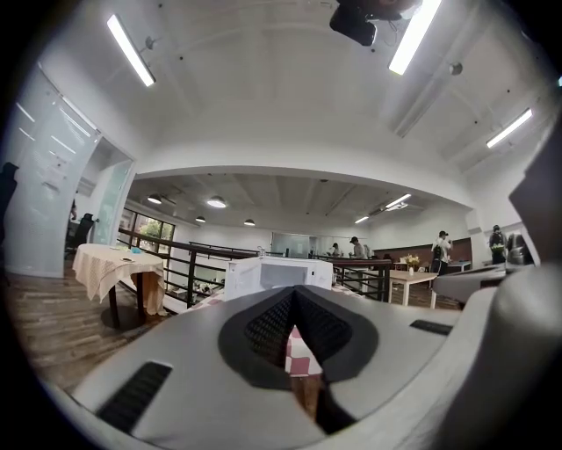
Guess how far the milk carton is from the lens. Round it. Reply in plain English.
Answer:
I can't see the milk carton here.
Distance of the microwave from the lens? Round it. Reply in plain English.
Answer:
It's about 1.0 metres away.
